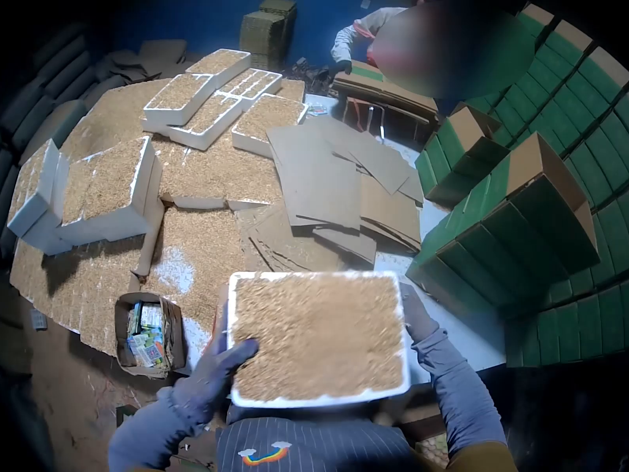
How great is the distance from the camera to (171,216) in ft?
2.21

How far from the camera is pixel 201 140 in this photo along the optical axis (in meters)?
0.67

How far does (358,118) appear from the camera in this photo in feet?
2.85

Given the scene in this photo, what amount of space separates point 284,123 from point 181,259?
1.716 ft

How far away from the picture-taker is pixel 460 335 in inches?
25.82

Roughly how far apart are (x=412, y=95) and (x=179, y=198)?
0.94m

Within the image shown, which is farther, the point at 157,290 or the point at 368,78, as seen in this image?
the point at 368,78

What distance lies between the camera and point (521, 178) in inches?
11.45

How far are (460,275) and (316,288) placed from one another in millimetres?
449

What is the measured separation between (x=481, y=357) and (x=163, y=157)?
4.315 feet

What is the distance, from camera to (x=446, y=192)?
81.4 cm

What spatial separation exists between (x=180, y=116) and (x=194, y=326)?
2.085ft

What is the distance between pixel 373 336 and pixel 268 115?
2.335 feet

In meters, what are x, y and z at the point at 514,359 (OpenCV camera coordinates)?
(0.721, 0.456, 0.563)

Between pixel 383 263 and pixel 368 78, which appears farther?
pixel 368 78

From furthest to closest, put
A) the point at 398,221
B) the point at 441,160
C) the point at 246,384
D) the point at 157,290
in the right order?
the point at 441,160 > the point at 398,221 > the point at 157,290 > the point at 246,384

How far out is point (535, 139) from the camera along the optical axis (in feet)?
1.01

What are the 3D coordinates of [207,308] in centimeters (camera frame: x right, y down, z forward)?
(-28.2, 18.4, 56.6)

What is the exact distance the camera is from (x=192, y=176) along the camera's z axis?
25.82 inches

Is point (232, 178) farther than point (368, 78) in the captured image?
No

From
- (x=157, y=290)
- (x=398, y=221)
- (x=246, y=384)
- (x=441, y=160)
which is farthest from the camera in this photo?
(x=441, y=160)

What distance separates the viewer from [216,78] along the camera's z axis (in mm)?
714

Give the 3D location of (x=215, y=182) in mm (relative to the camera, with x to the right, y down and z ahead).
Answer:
(-295, -157, 658)
